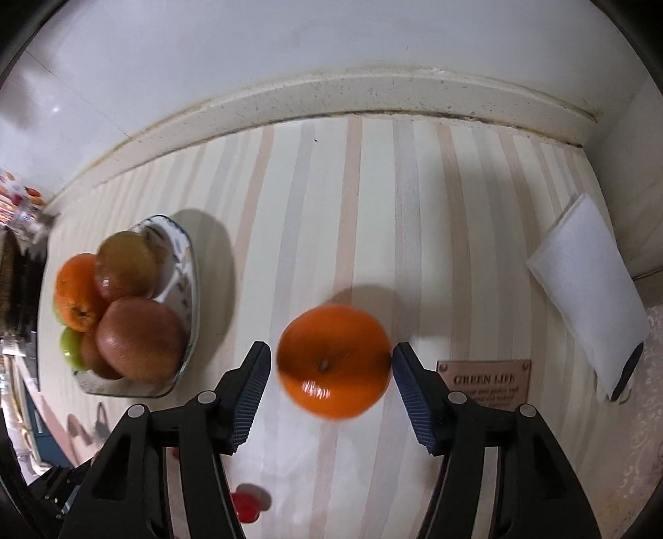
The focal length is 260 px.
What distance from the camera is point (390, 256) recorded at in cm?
16.8

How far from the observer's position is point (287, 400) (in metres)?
0.161

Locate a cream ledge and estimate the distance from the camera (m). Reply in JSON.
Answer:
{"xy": [332, 100], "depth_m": 0.189}

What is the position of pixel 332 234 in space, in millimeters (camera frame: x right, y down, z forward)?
(2, -34, 179)

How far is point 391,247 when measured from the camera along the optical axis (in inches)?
6.66

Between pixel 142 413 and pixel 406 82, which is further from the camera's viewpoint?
pixel 406 82

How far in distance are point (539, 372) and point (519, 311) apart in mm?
49

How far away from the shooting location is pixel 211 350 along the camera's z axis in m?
0.180

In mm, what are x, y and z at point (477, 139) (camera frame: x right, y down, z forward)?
(129, -125, 173)

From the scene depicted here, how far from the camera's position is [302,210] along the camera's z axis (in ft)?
0.616

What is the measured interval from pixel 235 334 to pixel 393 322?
112 millimetres

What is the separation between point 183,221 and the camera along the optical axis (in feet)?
0.699

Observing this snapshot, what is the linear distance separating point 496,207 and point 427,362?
0.411 ft

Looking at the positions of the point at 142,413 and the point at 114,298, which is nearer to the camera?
the point at 142,413

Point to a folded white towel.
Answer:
(589,299)

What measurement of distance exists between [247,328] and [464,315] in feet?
0.494

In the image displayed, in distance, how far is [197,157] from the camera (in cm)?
23.0

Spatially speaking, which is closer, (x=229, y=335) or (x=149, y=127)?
(x=229, y=335)

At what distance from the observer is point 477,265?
15.5 cm

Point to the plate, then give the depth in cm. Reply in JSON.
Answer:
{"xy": [192, 290], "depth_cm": 16.4}
